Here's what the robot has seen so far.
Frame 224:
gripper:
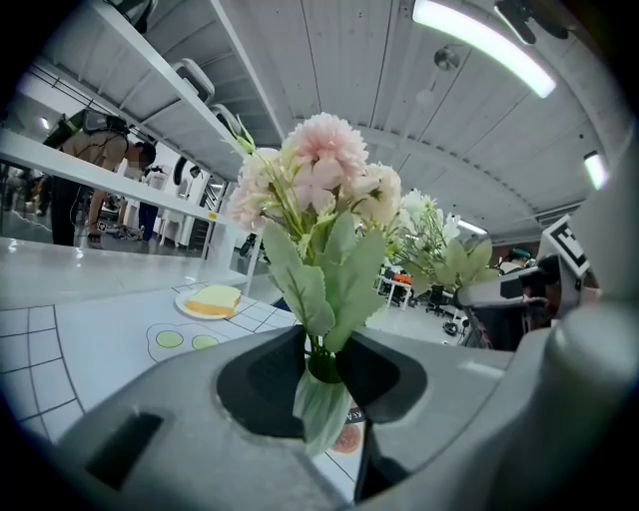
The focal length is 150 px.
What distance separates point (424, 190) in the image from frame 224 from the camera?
107.3 inches
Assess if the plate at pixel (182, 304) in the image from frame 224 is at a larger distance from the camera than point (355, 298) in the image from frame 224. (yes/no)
Yes
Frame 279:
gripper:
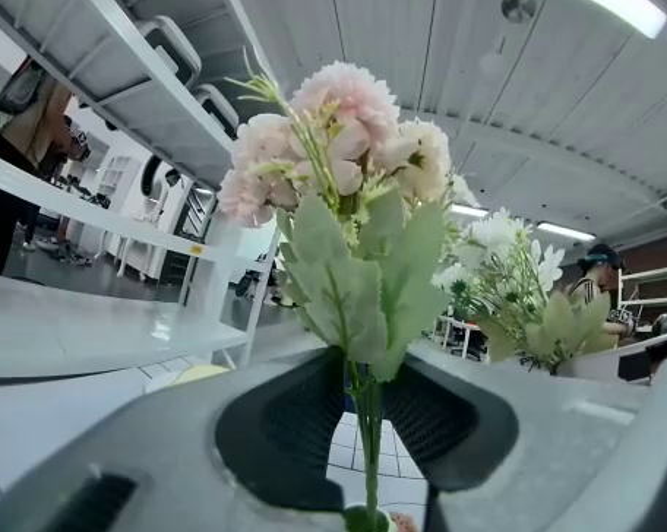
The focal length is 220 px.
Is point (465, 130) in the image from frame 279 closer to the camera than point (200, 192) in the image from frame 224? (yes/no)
Yes
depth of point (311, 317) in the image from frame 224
3.7 inches
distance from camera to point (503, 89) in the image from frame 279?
47.4 inches
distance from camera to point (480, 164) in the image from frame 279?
89.8 inches
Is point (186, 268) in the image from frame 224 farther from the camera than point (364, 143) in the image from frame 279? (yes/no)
Yes
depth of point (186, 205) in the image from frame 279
133.1 inches
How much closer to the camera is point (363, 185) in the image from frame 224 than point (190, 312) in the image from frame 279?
49.8 inches
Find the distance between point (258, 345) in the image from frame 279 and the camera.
108.7 inches
